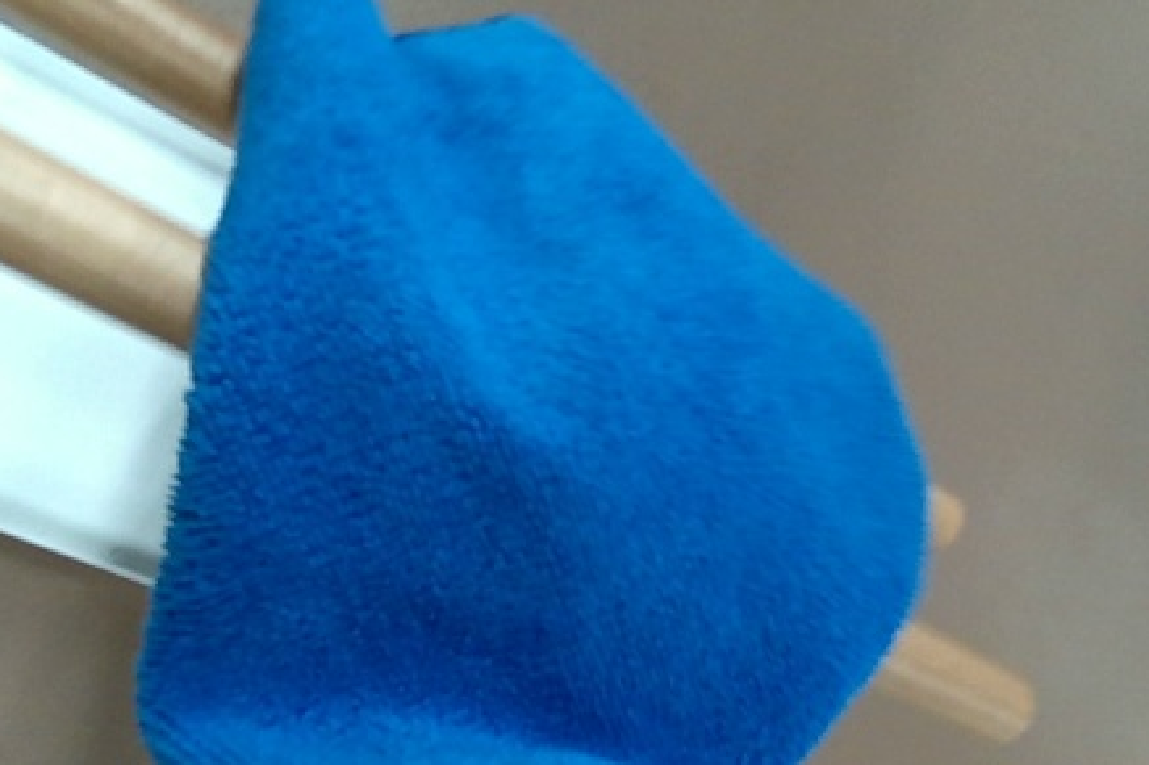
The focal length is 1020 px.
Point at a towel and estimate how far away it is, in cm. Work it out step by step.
Position in the image: (537, 619)
Edges: (155, 762), (707, 187)
Span in pixels = √((707 − 155)² + (762 − 187)²) = 797 px
Real span ≈ 11.1 cm
Depth = focal length × real span / span in pixels = 1020 × 11.1 / 797 = 14.2 cm
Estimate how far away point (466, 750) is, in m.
0.134
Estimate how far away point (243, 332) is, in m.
0.114
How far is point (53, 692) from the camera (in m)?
0.232
